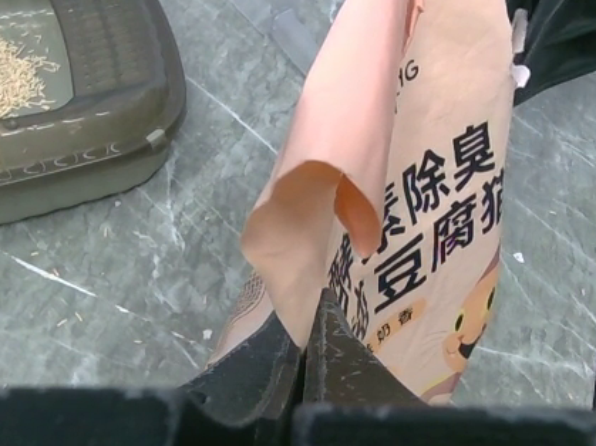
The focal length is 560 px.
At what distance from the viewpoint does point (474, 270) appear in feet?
0.760

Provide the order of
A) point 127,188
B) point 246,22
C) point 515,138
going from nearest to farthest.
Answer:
point 127,188
point 515,138
point 246,22

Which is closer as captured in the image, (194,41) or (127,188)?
(127,188)

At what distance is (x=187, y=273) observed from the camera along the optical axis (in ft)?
1.260

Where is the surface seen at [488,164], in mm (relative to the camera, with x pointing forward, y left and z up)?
(211, -74, 23)

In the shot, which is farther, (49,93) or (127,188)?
(49,93)

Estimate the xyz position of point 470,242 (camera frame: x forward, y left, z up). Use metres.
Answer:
(0.222, -0.070, -0.008)

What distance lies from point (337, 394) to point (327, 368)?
0.036 feet

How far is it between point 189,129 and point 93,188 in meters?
0.107

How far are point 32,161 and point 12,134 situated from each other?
1.9 cm

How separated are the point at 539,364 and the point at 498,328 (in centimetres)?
3.6

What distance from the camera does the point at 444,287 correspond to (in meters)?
0.223

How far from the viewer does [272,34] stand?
1.786 ft

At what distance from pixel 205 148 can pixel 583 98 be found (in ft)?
1.269

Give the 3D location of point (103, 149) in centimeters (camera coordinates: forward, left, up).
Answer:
(35.1, 11.9, 4.5)

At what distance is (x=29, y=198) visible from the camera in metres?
0.361

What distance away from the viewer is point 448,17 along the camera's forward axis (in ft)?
0.595

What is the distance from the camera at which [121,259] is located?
38.5 centimetres

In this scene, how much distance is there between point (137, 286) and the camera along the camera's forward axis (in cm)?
37.5

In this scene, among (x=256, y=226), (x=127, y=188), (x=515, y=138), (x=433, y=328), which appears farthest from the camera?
(x=515, y=138)

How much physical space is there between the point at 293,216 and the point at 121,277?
306mm

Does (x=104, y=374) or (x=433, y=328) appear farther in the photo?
(x=104, y=374)

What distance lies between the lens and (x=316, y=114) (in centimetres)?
9.0
